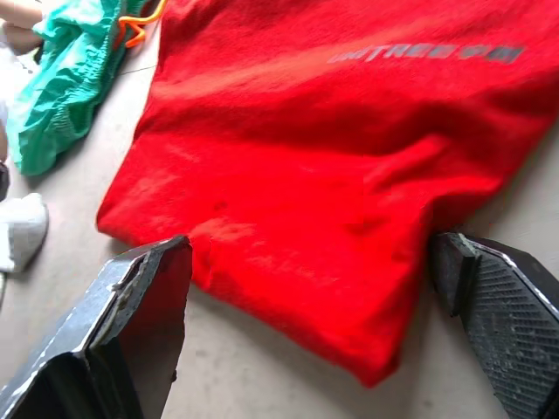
**The point at (476, 235) — depth? Answer in cm.**
9.1 centimeters

**When you look at this photo, can you tell me which of the two, the point at (82, 252) or the point at (69, 170), is positioned farther away from the camera that took it?**
the point at (69, 170)

**Depth to the point at (198, 58), please. Answer in cm.**
21.2 centimeters

**What is the distance between the camera and the point at (452, 38)? Answer in cm.**
10.4 centimeters

**How far are the point at (452, 38) and the point at (476, 235) from each other? Answer in cm.**
6.0 centimeters

**How far does the camera sit from the point at (404, 265)? Answer in cm.**
9.0 centimeters

**What is the Euclidean distance between the point at (458, 300) and the point at (404, 265)? Answer in cm.**
1.5 centimeters

**From where this photo was taken, how far away is the point at (458, 300)? Answer in cm.**
8.2 centimeters

